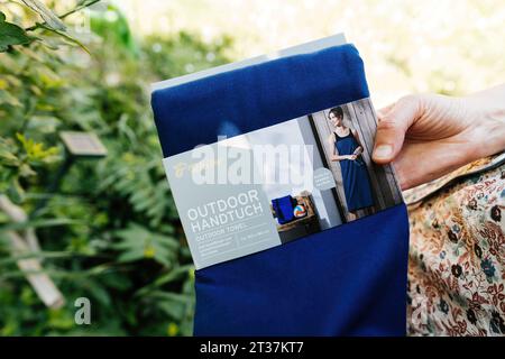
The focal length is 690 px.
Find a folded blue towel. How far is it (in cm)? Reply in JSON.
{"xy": [309, 263], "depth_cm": 59.1}
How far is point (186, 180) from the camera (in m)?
0.57
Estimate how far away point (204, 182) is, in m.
0.57
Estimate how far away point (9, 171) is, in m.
0.62
